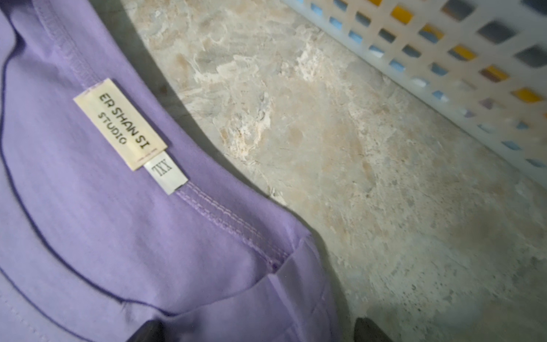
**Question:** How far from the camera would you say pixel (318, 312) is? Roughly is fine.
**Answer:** I'd say 10 centimeters.

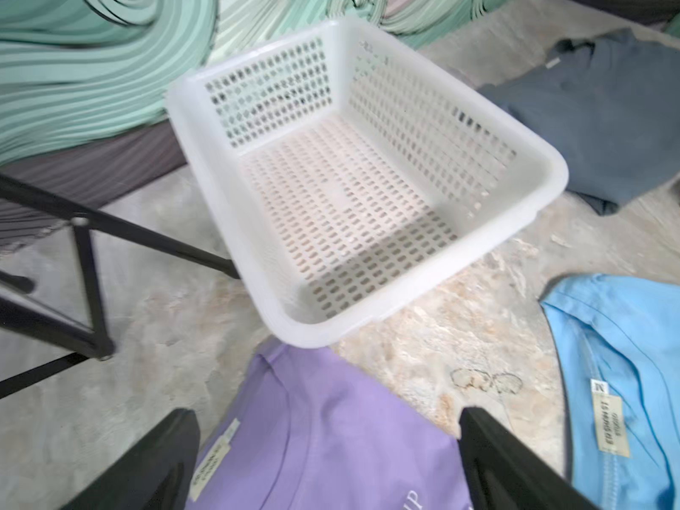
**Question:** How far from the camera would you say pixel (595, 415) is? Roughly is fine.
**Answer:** I'd say 24 centimeters.

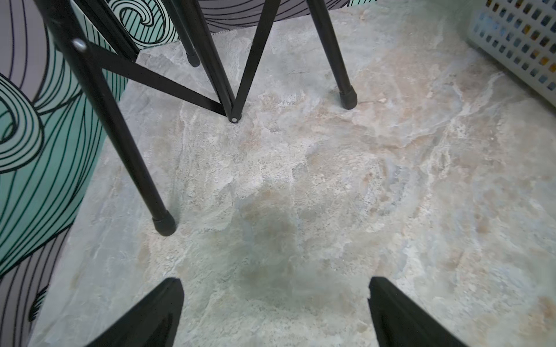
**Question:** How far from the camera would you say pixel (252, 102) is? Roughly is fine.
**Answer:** I'd say 27 centimeters.

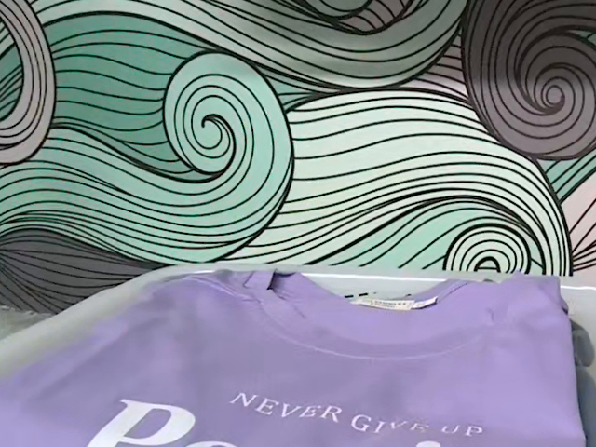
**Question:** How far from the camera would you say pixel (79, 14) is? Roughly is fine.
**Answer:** I'd say 69 centimeters.

